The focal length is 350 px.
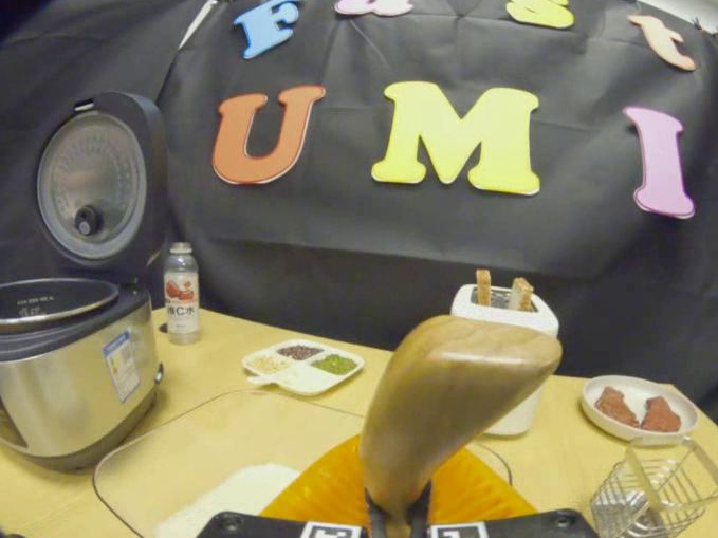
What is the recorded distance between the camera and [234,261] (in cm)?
81.7

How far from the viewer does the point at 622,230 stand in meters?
0.542

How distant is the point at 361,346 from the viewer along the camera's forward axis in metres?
0.657

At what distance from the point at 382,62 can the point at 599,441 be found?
0.981m

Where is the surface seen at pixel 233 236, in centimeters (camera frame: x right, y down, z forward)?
(-31.9, -9.8, 82.2)

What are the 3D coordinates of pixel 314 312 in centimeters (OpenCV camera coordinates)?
(-9.9, 10.8, 74.6)

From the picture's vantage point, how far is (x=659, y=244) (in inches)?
20.12

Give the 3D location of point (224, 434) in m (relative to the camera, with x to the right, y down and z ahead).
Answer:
(-0.154, 0.202, 0.314)

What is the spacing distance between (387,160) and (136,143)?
54.2cm

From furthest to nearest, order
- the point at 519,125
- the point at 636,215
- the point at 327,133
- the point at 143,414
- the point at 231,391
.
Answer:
the point at 327,133, the point at 519,125, the point at 636,215, the point at 231,391, the point at 143,414

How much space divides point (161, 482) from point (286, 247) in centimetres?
62.0

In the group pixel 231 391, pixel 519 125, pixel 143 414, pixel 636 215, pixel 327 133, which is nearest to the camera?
pixel 143 414

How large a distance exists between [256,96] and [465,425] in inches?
39.96

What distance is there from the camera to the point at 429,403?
7.3cm

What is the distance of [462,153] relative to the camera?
67.5cm

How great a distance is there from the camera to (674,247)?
49.7 centimetres

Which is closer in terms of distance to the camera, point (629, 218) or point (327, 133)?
point (629, 218)

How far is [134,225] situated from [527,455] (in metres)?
0.539

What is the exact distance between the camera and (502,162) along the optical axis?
25.41 inches

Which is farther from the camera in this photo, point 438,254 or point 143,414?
point 438,254

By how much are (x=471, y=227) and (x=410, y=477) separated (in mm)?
643

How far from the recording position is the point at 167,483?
213 mm

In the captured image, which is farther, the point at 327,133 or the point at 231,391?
the point at 327,133
